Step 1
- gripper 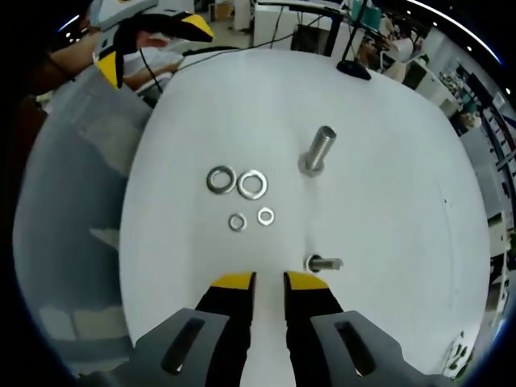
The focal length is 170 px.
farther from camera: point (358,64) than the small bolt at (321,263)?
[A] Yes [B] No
A
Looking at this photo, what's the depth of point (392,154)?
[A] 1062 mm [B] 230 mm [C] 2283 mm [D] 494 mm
B
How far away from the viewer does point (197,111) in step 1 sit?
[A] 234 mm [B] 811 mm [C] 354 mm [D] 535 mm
A
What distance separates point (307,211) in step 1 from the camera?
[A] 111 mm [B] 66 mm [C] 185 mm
C
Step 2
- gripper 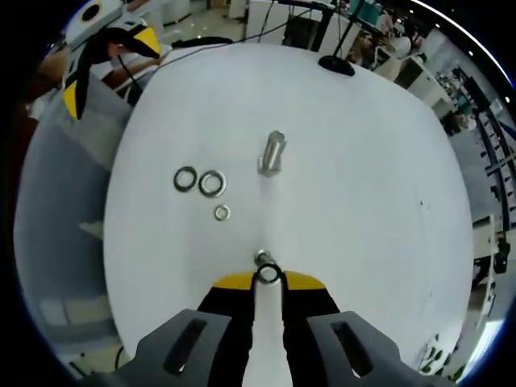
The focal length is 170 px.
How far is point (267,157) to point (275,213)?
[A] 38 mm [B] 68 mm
B
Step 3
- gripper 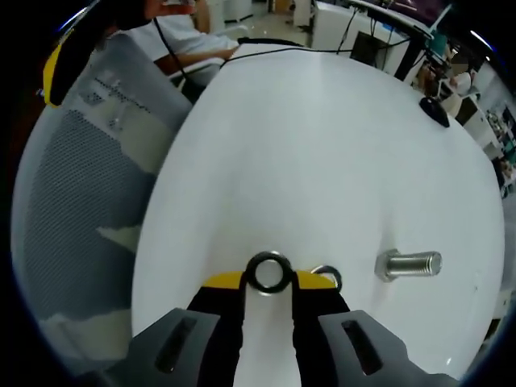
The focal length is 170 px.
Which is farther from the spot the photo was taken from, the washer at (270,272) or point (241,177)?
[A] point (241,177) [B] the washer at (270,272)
A
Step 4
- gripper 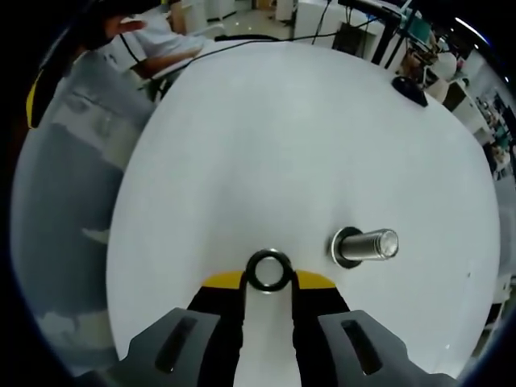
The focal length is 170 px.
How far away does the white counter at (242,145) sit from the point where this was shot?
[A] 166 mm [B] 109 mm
A
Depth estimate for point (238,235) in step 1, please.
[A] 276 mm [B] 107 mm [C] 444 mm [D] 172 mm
D
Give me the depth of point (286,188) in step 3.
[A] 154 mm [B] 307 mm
A
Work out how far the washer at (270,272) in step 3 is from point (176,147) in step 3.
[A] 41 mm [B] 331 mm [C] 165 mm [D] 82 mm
C
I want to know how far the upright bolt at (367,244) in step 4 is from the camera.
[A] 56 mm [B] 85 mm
B
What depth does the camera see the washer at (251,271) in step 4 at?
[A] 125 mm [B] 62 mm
A
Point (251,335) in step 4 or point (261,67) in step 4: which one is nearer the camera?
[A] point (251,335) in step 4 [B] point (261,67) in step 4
A
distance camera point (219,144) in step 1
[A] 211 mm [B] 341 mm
A
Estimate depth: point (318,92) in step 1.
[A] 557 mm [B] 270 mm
B
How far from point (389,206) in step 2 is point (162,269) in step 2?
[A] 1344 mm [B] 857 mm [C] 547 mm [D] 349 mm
D
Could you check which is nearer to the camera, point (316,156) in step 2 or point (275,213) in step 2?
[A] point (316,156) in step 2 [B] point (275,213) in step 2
B
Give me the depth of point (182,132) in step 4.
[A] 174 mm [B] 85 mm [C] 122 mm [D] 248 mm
A
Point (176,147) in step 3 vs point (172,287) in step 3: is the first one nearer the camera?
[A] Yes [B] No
B
